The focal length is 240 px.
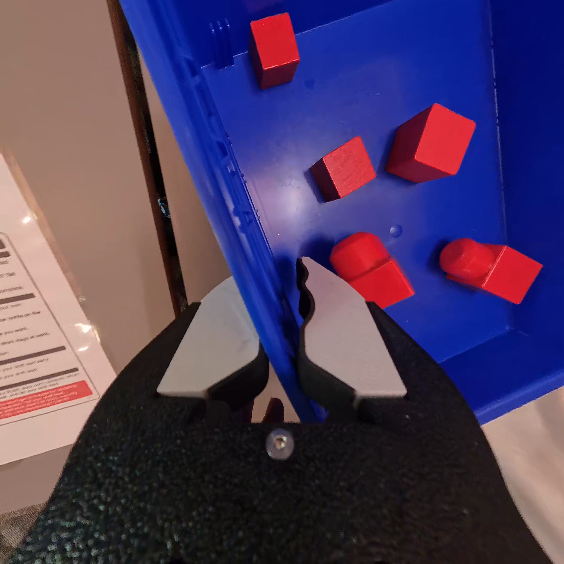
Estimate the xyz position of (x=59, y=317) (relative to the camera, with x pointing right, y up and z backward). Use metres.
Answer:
(-0.205, -0.033, -0.218)

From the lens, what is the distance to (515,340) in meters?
0.207

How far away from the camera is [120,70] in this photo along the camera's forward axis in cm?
17.2

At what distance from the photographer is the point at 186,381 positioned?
6.5cm

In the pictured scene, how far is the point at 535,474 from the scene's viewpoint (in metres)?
0.373

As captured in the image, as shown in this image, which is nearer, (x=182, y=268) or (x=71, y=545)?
(x=71, y=545)

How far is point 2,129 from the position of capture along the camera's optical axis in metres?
0.167

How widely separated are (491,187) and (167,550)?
0.824ft

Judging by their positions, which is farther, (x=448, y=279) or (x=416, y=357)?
(x=448, y=279)

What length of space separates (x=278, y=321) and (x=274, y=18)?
145 millimetres

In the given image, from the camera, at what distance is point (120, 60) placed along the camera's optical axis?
0.171 meters

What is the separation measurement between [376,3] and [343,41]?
0.026 meters

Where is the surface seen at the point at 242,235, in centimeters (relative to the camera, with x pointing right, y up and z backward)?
(-1.3, 1.5, -7.5)

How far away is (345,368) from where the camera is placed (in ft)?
0.225

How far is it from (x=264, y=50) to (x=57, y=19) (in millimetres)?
156

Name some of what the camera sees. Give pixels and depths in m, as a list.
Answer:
- blue box [351,213]: 0.166 m
- printed sheet [33,335]: 0.218 m

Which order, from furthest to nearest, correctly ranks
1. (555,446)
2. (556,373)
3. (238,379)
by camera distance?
1. (555,446)
2. (556,373)
3. (238,379)

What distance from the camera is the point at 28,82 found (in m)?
0.162
